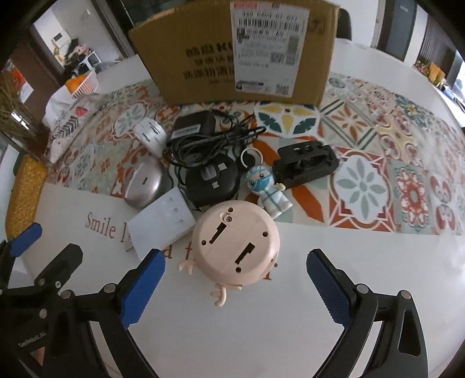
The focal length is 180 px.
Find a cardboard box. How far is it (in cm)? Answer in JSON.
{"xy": [188, 49], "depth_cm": 14.7}
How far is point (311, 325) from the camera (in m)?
0.13
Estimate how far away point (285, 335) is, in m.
0.13
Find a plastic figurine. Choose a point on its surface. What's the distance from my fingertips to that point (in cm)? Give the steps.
Where the fingertips would meet: pixel (236, 249), depth ≈ 12.9 cm
Plastic figurine: pixel (259, 177), depth ≈ 15.7 cm
Forward = object depth - fingertip depth = 15.7 - 12.9 = 2.8 cm
Right of the fingertips ≈ 2.0 cm
Down from the fingertips ≈ -5.6 cm
Distance = √(forward² + right² + down²) = √(2.8² + 2.0² + (-5.6)²) = 6.6 cm
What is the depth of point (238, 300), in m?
0.15
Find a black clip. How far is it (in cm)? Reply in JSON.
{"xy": [302, 168], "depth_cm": 15.5}
